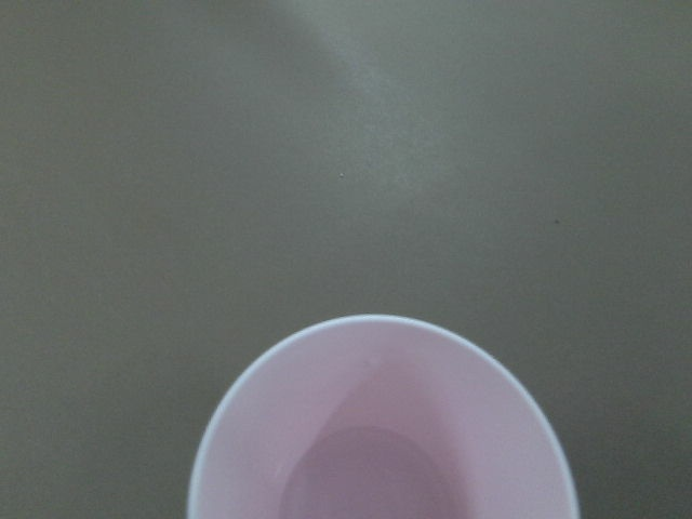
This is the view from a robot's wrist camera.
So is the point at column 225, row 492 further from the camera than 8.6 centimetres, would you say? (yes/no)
Yes.
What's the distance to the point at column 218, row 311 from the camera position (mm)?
Looks like 209 millimetres.
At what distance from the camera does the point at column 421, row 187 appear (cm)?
About 24 centimetres.
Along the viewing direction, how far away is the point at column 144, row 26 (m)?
It's roughly 0.30 metres from the lens.
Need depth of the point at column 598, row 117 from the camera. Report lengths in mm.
The point at column 598, row 117 sits about 258 millimetres away.
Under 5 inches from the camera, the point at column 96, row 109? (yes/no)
No.
